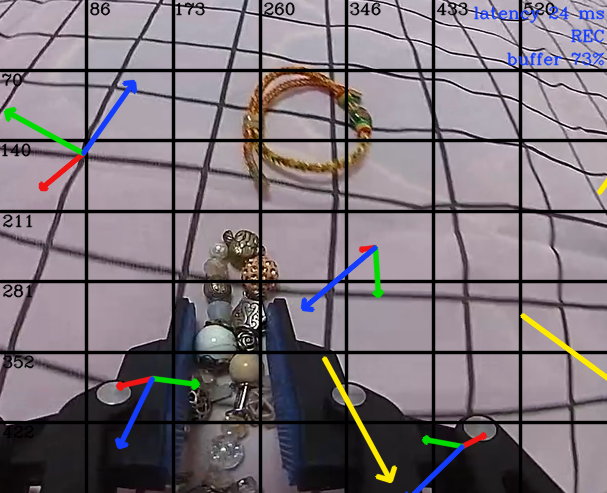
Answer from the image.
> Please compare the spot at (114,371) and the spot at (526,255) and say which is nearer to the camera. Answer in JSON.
{"result": "spot at (114,371)"}
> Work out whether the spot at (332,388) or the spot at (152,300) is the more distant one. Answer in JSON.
{"result": "spot at (152,300)"}
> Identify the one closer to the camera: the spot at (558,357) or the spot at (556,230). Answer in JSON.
{"result": "spot at (558,357)"}
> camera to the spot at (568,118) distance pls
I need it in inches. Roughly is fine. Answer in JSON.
{"result_in": 9}
